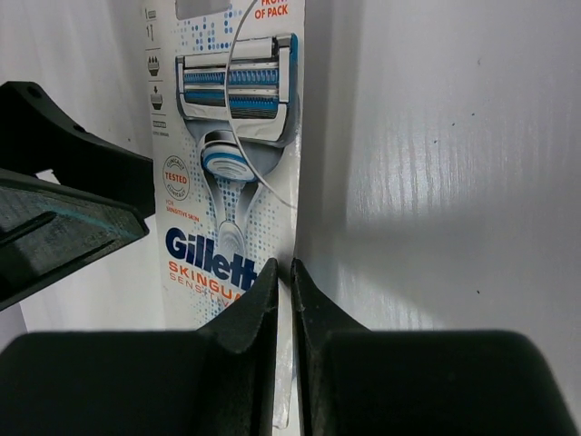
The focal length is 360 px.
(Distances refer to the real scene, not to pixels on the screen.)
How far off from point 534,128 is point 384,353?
0.100 meters

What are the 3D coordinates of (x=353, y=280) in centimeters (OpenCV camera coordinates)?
(2.8, 2.6, 15.3)

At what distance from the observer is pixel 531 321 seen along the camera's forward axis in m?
0.112

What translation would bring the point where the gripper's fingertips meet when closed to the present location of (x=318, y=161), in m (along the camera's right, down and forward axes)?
(0.014, -0.045, 0.003)

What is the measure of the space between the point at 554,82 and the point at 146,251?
261mm

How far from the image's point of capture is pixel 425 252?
130 mm

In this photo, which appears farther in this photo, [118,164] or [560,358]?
[118,164]

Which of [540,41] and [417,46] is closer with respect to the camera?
[540,41]

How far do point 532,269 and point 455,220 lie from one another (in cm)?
2.7

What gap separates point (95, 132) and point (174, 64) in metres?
0.160

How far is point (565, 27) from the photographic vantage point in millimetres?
92

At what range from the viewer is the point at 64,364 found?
1.26 inches

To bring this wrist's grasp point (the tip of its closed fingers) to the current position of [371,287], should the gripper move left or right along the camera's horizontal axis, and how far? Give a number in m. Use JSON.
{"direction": "right", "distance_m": 0.036}

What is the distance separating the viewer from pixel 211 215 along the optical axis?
17.0 centimetres

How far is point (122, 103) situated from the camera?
0.819ft

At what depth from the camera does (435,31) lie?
112 mm

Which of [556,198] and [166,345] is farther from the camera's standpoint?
[556,198]

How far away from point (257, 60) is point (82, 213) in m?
0.091

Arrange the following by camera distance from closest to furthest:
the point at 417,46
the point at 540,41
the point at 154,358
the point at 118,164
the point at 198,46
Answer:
1. the point at 154,358
2. the point at 540,41
3. the point at 417,46
4. the point at 198,46
5. the point at 118,164

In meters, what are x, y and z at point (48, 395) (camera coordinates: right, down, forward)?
(-0.021, 0.015, 0.030)

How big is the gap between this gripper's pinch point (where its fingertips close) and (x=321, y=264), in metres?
0.022

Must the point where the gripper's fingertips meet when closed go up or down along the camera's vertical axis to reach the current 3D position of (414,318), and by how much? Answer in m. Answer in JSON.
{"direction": "down", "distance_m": 0.018}

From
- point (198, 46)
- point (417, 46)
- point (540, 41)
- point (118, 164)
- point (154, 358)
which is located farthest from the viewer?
point (118, 164)

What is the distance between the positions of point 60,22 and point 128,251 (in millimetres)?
195

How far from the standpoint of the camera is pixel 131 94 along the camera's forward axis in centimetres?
23.9

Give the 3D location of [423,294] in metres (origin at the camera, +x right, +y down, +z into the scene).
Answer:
(0.051, 0.029, 0.134)

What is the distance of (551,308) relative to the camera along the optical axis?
108 millimetres
